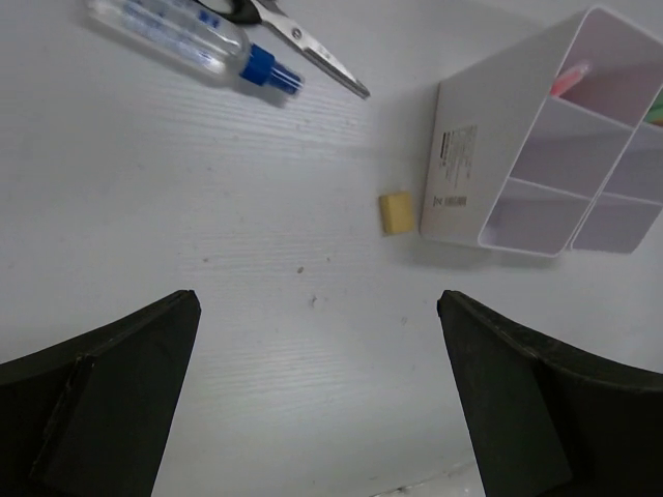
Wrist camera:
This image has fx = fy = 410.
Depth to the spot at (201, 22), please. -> About 24.4 cm
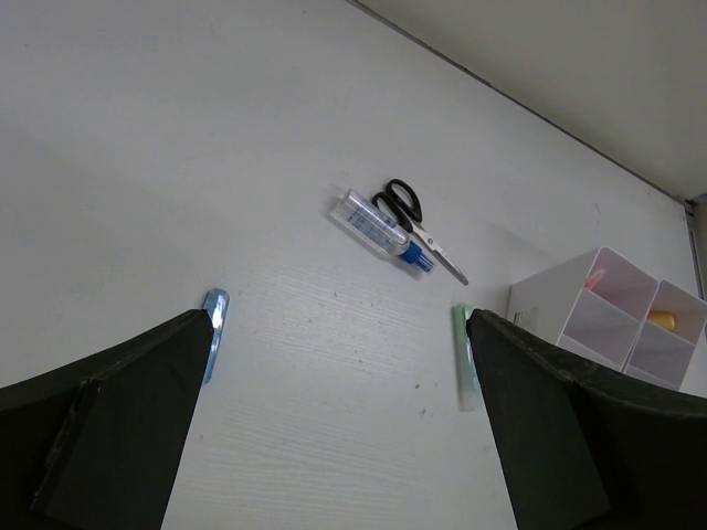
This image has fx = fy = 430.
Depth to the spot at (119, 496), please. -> About 9.4 cm
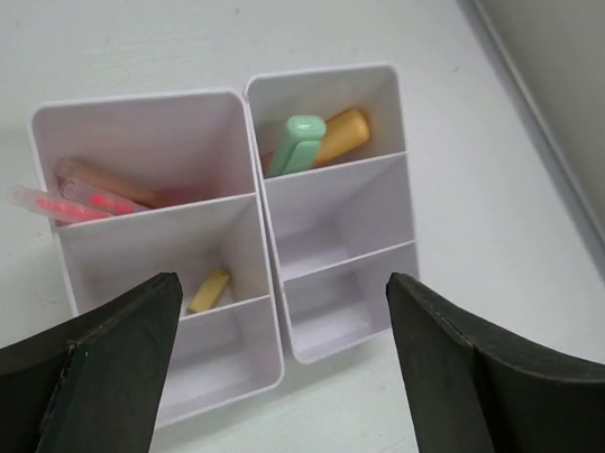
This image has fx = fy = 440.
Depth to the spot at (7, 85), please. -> About 31.2 cm
